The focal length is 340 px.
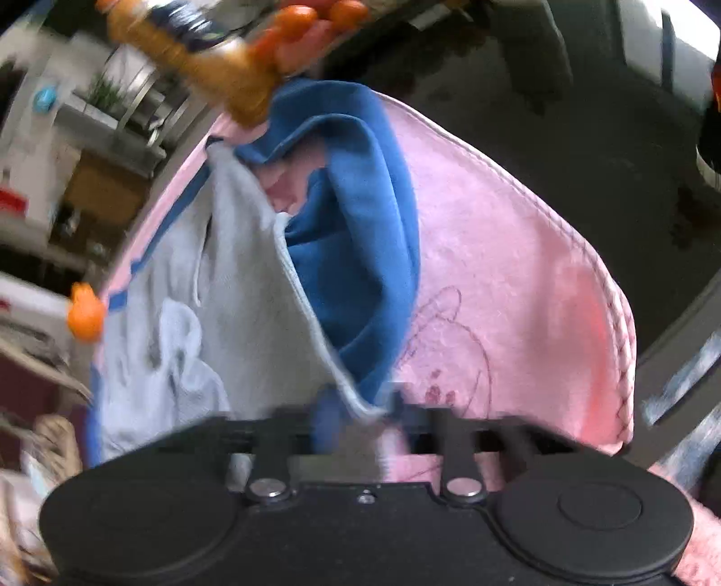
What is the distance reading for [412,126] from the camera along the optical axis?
9.02 inches

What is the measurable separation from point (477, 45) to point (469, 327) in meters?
0.292

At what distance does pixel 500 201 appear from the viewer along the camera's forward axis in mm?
183

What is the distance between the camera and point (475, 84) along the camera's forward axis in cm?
22.9

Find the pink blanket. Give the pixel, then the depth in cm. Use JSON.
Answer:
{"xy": [517, 270], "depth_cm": 16.6}

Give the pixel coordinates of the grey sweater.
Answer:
(189, 280)

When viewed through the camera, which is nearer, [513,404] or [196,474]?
[196,474]

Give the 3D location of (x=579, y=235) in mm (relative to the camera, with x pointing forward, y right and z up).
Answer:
(152, 113, 41)

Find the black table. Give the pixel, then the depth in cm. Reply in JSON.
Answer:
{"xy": [540, 112], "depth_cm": 19.3}

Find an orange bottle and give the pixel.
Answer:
(211, 67)

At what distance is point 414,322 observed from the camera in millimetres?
187

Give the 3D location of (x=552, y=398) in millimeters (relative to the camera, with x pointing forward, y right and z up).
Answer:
(141, 89, -42)

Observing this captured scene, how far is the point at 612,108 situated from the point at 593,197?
9.6 cm

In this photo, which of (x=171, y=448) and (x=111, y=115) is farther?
(x=111, y=115)

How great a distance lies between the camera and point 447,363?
6.75 inches

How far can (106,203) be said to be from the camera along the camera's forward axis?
1.653 meters

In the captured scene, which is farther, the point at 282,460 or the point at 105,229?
the point at 105,229

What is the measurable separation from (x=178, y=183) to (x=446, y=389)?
503 millimetres

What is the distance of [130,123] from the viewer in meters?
1.502

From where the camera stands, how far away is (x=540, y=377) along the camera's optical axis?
0.481 ft

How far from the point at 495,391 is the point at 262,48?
1.282 ft
